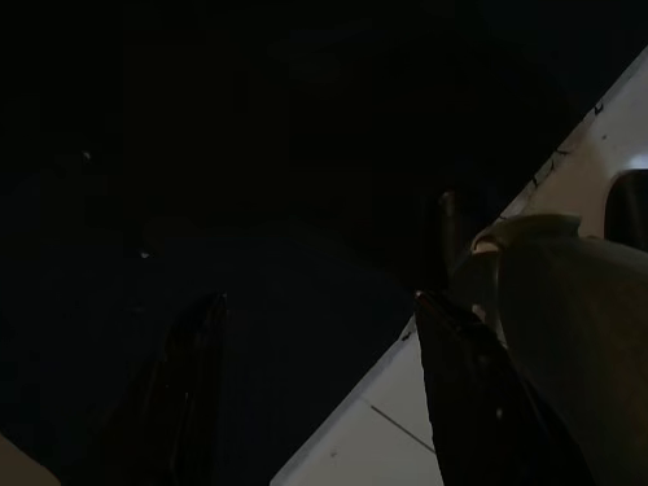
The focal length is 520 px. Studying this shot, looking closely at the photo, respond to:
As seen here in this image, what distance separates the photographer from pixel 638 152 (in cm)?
54.2

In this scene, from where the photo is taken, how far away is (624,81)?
0.523 meters

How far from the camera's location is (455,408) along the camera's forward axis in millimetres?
89

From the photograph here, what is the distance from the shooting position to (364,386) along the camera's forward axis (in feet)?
1.828

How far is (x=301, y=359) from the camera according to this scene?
54.3 cm

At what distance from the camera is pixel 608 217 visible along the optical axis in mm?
556

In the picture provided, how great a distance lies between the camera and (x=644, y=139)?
1.769 ft
